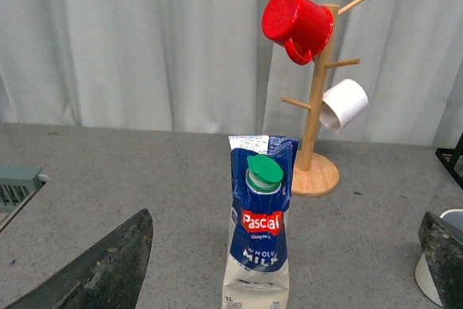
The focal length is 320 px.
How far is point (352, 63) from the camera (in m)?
0.423
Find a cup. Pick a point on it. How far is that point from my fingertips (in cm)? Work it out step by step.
Where the fingertips would meet: pixel (287, 221), depth: about 10.2 cm
Cup: pixel (344, 101), depth: about 51.2 cm
Forward = object depth - fingertip depth = 51.2 - 10.2 = 41.0 cm
Right of the fingertips: about 13.4 cm
Down from the fingertips: about -11.7 cm
Total distance = sqrt(forward^2 + right^2 + down^2) = sqrt(41.0^2 + 13.4^2 + (-11.7)^2) = 44.7 cm
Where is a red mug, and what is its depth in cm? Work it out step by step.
Pixel: (296, 23)
Edges: (278, 44), (315, 4)
Span in the image = sqrt((315 - 278)^2 + (44 - 4)^2) = 54 px
Actual span: about 6.6 cm
Depth = focal length * actual span / span in the image = 320 * 6.6 / 54 = 39.1 cm
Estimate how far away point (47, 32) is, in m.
0.614
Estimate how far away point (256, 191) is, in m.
0.270
